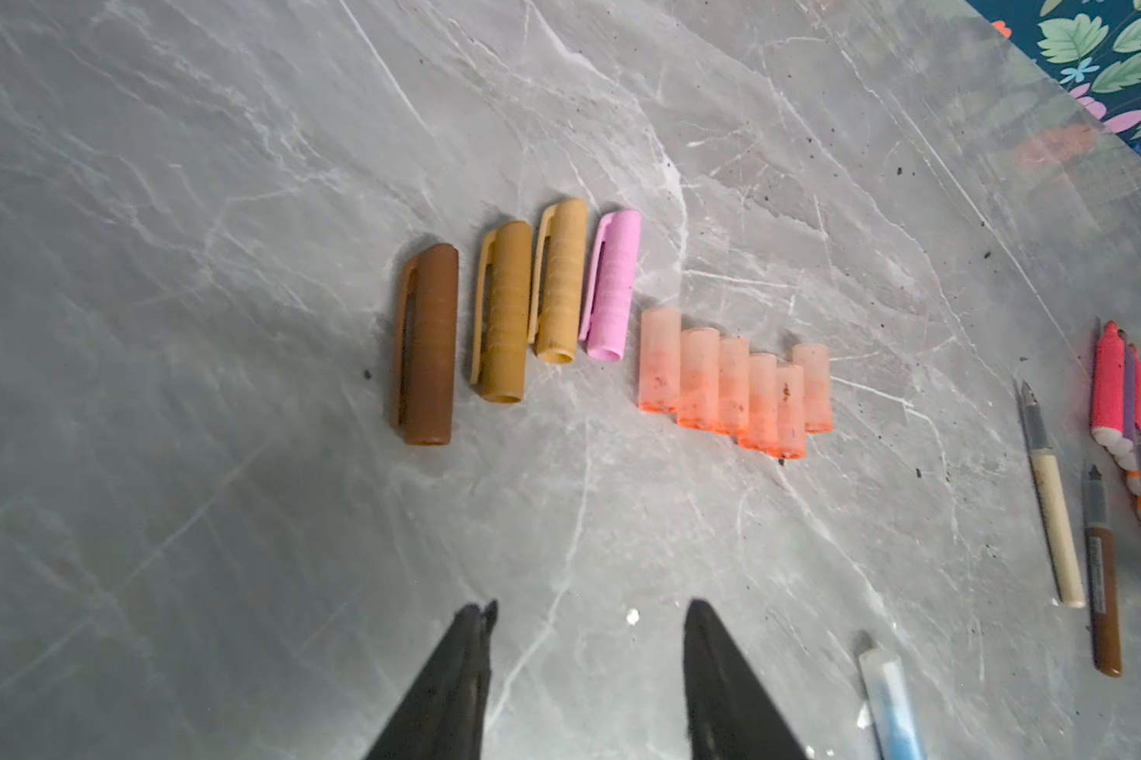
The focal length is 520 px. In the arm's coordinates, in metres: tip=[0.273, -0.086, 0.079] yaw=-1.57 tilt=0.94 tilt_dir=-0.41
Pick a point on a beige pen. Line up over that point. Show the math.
Beige pen: pixel (1051, 508)
Where the gripper would land: (484, 598)
Gap right in the picture ≈ 0.342 m
Gap up in the picture ≈ 0.033 m
Picture right, in the arm's axes = (cos(yaw), sin(yaw)) = (cos(-1.57), sin(-1.57)) = (0.001, -1.000)
Picture up, in the arm's axes = (-sin(yaw), cos(yaw)) = (1.000, 0.001)
Move = gap right * picture right + gap up * picture up = 0.342 * (0.001, -1.000) + 0.033 * (1.000, 0.001) = (0.033, -0.342) m
New position = tip + move = (0.273, -0.086) + (0.033, -0.342) = (0.306, -0.428) m
Length of the move = sqrt(0.033^2 + (-0.342)^2) = 0.344 m
Lined up already (within 0.02 m)? 0.344 >= 0.02, so no
